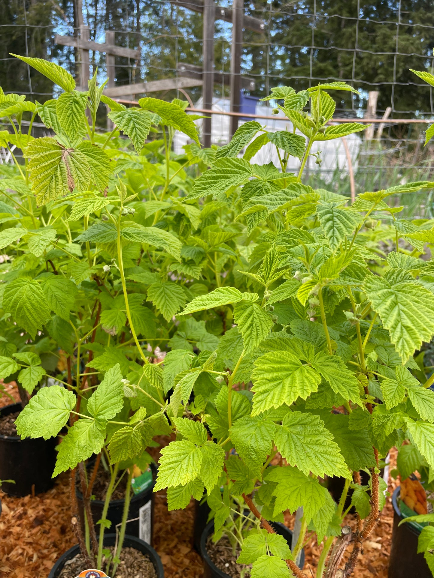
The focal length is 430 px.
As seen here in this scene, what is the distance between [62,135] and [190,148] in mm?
417

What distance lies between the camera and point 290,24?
5.45 m

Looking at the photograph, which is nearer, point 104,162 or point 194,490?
point 194,490

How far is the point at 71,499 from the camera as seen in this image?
1136 mm

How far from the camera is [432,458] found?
2.02 feet

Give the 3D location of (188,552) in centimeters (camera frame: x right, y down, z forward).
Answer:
(-11, 98, 159)

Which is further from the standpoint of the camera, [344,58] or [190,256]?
[344,58]

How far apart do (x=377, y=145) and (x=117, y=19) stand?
273 centimetres

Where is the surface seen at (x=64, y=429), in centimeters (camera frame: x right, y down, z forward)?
(-73, 68, 205)

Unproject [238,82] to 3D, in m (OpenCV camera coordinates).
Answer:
(0.17, -1.64, 3.39)

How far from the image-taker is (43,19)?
159 inches

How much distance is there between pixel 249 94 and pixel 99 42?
2000 mm

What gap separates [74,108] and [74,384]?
1133 millimetres

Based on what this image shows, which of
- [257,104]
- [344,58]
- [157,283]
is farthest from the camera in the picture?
[344,58]

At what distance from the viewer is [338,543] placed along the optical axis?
0.95m

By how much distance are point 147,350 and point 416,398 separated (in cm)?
90

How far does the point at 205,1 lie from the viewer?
3.12 meters

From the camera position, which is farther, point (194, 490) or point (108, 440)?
point (108, 440)

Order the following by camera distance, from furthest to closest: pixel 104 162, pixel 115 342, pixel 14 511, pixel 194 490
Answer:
pixel 14 511 > pixel 115 342 > pixel 104 162 > pixel 194 490

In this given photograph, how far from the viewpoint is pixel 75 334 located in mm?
1049

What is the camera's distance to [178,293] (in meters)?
1.01

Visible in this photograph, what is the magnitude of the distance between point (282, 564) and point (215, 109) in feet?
15.0

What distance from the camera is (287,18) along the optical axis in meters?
5.31
